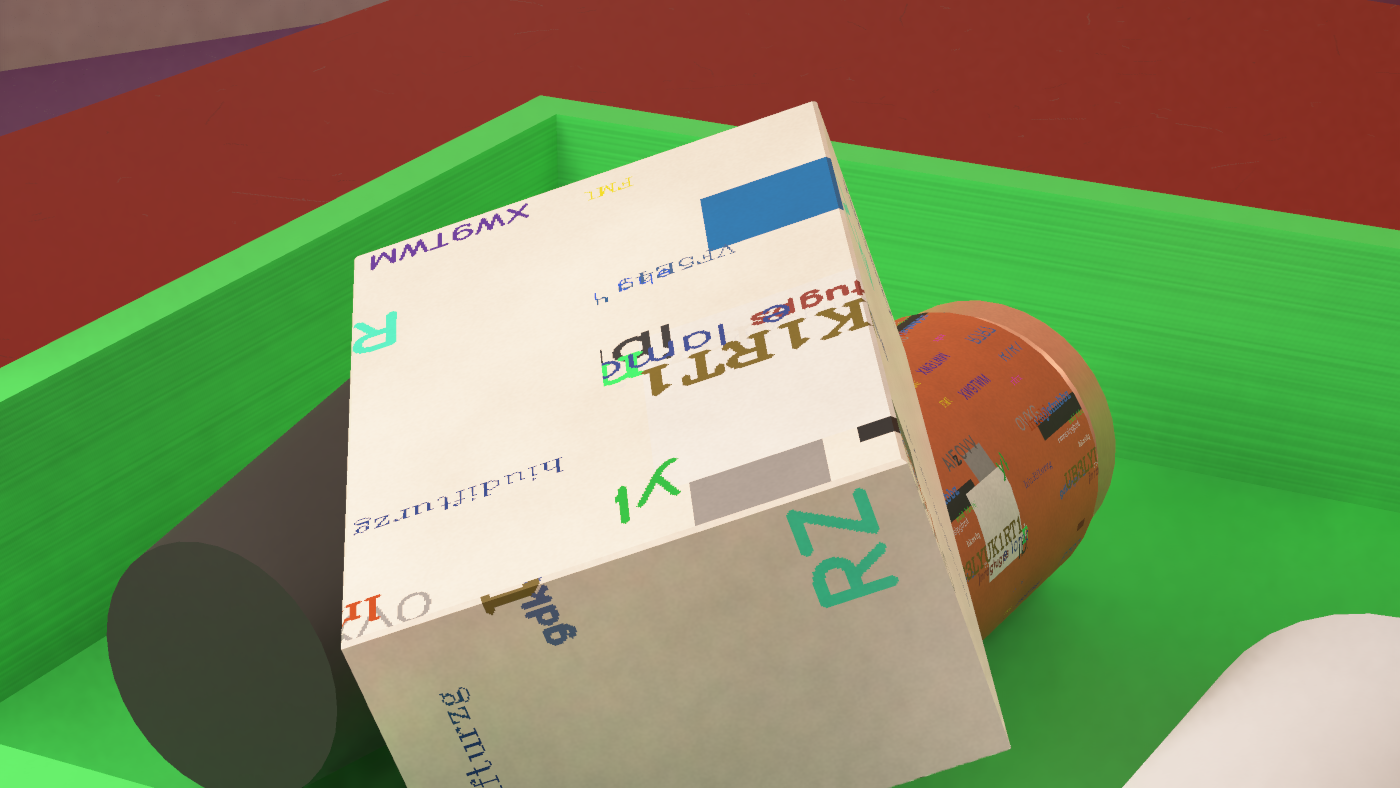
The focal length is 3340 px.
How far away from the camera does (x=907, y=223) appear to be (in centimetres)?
91.0

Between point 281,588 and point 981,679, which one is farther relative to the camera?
point 281,588

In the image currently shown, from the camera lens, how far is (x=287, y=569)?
68.3 centimetres

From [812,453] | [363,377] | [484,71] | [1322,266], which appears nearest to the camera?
[812,453]

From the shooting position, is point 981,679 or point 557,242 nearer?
point 981,679

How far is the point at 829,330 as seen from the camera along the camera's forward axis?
59.7 cm

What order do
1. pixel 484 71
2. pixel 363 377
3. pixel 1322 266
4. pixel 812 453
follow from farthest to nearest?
pixel 484 71
pixel 1322 266
pixel 363 377
pixel 812 453

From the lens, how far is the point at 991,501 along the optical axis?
74.8 centimetres

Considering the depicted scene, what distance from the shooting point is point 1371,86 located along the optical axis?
4.028ft

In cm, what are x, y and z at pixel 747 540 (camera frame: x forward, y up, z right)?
(55.8, -2.5, 0.8)

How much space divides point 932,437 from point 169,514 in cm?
19.9

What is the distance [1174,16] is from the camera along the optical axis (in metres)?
1.32

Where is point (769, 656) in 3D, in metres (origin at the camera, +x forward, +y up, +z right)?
(0.570, -0.045, 0.012)

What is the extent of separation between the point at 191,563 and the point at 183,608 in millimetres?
11

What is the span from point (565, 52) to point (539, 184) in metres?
0.33

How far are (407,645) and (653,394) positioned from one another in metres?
0.07

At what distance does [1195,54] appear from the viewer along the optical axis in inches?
49.92

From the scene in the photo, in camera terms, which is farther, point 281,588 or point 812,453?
point 281,588

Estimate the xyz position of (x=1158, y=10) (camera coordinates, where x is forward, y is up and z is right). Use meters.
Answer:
(1.325, 0.152, 0.182)

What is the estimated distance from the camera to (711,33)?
130.0 cm

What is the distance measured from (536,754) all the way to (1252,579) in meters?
0.30

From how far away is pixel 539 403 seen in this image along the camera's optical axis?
0.61m

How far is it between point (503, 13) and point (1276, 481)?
53.3cm
